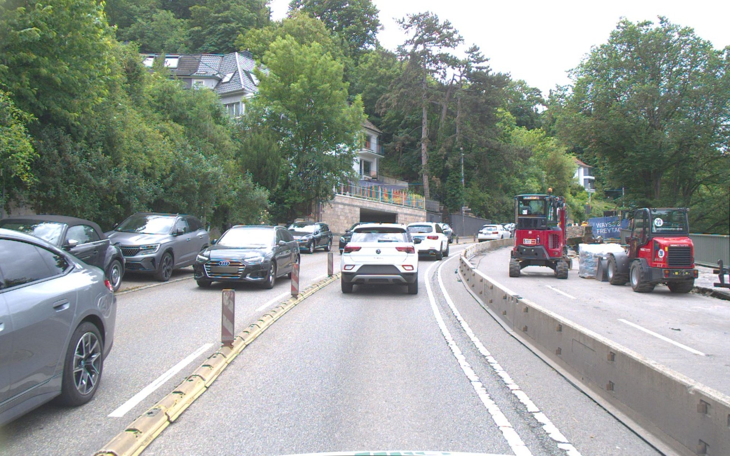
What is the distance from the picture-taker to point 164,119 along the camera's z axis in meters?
27.6

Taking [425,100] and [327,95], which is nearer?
[327,95]

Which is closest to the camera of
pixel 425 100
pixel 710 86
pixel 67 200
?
pixel 67 200

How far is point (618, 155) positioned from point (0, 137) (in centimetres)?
3726

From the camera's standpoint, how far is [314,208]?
43002 mm

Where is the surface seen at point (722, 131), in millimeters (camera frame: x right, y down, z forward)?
(22846, -5766, 39854)

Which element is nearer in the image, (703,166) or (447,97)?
(703,166)

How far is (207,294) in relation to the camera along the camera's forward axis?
13298 mm

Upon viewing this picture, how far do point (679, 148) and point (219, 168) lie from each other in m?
28.3

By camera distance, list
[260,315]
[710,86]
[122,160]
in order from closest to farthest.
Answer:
[260,315], [122,160], [710,86]

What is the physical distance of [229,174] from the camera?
25.1m

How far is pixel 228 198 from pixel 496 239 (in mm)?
20910

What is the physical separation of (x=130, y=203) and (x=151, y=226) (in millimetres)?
2674

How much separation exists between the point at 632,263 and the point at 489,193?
6082 cm

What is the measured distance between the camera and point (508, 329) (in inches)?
372

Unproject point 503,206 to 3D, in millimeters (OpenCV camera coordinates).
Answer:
(15947, -2104, 73791)

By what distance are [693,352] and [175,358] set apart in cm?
639

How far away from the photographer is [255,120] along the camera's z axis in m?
39.5

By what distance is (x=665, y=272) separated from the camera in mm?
14252

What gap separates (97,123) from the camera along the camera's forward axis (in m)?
17.8

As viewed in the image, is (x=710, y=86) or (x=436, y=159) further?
(x=436, y=159)

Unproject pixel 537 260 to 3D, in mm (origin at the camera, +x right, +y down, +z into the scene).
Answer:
(5279, 1096, 19510)

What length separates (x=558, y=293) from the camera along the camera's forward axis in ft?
47.9
